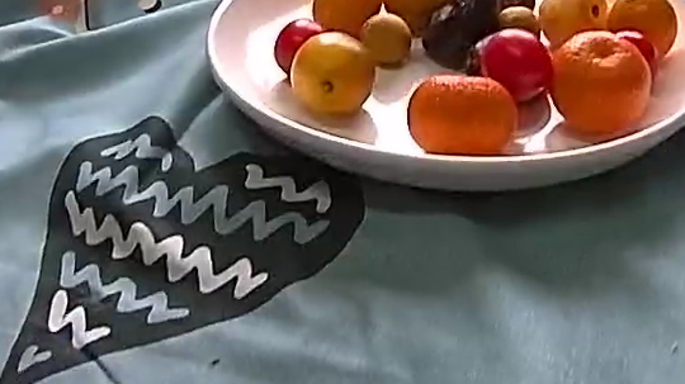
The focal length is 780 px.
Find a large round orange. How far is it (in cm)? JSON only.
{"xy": [599, 71], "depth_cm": 31.7}
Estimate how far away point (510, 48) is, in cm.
32.6
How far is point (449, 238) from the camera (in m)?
0.295
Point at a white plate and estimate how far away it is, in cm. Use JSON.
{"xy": [246, 3], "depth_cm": 41.6}
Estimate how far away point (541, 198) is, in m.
0.315
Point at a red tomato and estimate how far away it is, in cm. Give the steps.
Position in the image: (514, 60)
Edge pixels: (487, 37), (549, 87)
Apparent span = √((549 - 487)² + (87 - 37)²) = 80 px
Actual span ≈ 3.4 cm
Depth = focal length · actual span / apparent span = 780 · 3.4 / 80 = 33.1 cm
